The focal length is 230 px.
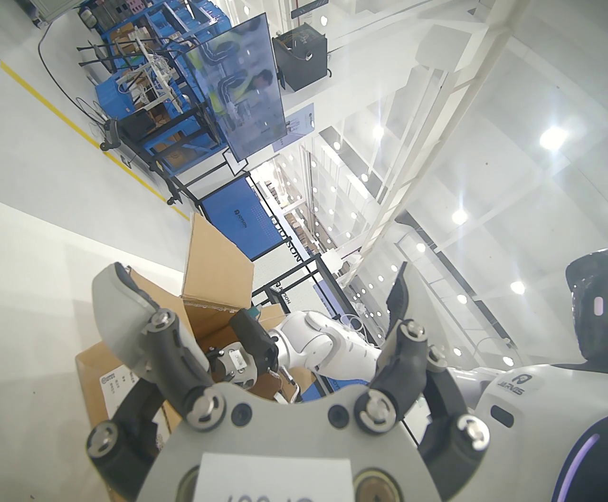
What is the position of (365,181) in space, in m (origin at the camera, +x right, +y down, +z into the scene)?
(1.929, -1.881, 5.808)

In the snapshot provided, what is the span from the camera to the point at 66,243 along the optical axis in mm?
346

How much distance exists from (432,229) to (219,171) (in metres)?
5.053

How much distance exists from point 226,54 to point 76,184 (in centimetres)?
173.1

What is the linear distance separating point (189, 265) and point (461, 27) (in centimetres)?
471.2

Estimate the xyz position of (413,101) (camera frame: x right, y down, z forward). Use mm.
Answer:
(2248, -2793, 3980)

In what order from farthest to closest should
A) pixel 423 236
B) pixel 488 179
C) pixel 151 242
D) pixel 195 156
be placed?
pixel 423 236 > pixel 488 179 > pixel 195 156 > pixel 151 242

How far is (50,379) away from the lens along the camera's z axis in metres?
0.228

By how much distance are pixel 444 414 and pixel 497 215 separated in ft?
18.263

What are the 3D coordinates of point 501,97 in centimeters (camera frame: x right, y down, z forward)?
(340.1, -253.7, 333.0)

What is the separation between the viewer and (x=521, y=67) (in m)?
2.939

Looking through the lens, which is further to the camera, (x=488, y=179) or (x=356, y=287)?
(x=356, y=287)

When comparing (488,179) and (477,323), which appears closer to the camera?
(488,179)

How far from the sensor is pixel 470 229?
4594 millimetres

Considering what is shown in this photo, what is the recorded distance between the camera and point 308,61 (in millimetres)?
2902

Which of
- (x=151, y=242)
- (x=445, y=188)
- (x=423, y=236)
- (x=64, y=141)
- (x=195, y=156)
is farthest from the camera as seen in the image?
(x=423, y=236)

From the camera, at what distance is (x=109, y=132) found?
6.635 ft

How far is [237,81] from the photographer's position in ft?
7.422

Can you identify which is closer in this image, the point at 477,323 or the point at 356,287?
the point at 477,323

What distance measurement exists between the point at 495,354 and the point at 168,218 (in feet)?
22.937

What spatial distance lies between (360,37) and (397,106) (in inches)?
63.50

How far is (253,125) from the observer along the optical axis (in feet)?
9.093

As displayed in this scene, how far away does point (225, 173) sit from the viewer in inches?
147.61
